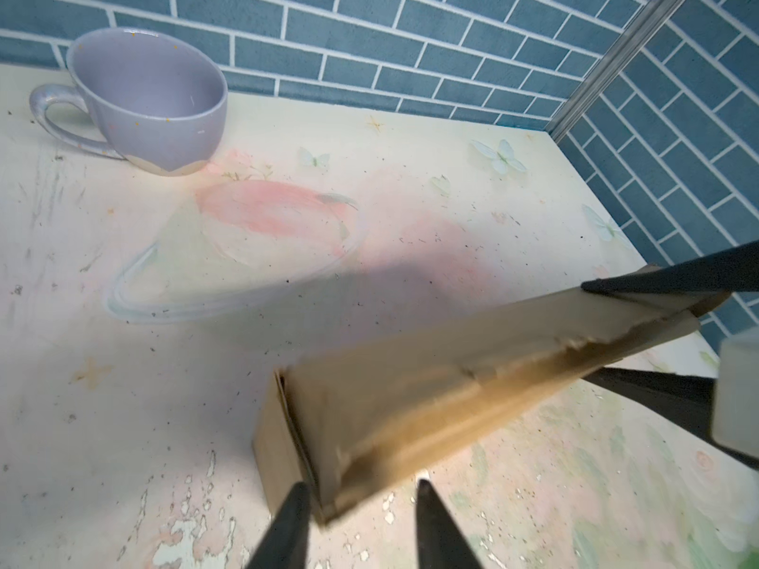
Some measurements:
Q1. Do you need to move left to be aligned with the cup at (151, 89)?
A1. yes

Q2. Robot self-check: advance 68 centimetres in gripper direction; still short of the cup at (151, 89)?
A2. no

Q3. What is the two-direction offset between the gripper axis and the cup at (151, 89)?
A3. left by 20.1 centimetres / up by 12.9 centimetres

